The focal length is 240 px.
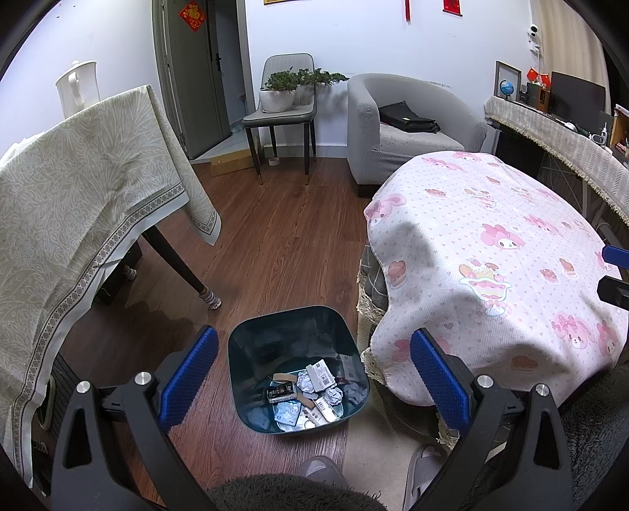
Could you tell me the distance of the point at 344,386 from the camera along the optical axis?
0.561m

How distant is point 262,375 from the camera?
0.573 meters

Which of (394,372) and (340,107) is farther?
(340,107)

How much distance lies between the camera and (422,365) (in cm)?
9.4

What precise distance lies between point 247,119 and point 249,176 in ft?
1.448

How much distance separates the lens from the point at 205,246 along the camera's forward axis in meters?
1.044

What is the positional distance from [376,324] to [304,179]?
1.267m

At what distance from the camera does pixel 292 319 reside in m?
0.468

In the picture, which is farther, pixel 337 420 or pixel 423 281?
pixel 337 420

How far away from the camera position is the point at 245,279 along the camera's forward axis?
891 millimetres

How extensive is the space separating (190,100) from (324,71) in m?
1.444

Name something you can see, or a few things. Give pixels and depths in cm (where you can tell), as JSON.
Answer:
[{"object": "dark teal trash bin", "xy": [252, 354], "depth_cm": 48.9}, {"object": "beige cloth", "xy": [79, 189]}, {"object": "grey armchair", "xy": [409, 130], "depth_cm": 106.1}]

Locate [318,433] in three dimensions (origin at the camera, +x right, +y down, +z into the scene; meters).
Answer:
(0.015, 0.441, 0.501)

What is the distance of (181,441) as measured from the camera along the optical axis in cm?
46.2

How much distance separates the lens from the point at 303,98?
130.4cm

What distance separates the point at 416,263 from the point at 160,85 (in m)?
2.359

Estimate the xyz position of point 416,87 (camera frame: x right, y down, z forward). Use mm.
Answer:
(661, -1098, 1140)

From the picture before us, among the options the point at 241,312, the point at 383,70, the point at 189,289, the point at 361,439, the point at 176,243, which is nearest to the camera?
the point at 361,439
